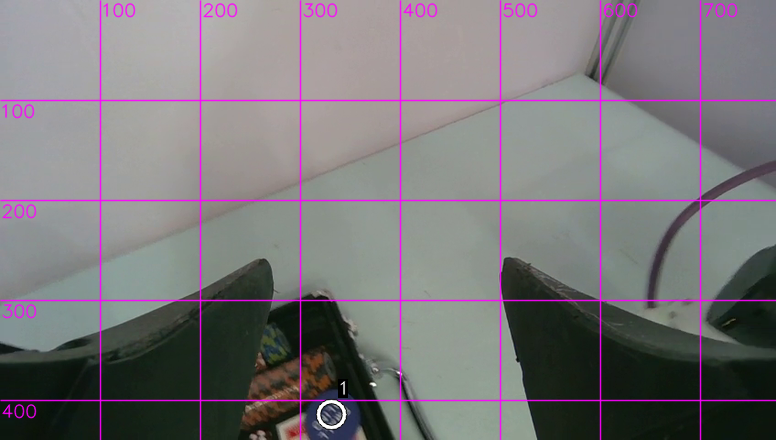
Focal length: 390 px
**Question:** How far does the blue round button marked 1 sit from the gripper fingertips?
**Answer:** Roughly 24.2 cm.

